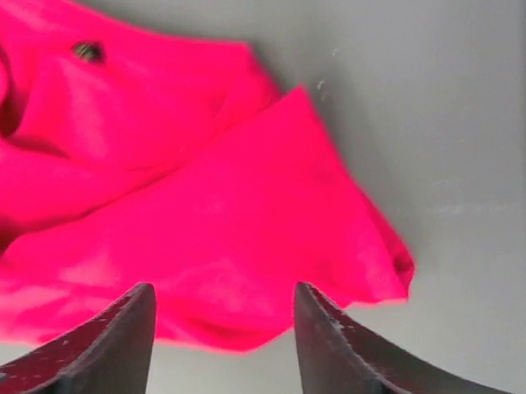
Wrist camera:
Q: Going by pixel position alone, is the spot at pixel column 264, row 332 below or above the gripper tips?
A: below
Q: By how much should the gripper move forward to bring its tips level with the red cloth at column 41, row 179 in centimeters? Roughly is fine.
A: 10 centimetres
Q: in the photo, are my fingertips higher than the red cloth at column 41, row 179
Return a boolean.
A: false
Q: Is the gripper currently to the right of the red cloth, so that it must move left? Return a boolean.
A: true
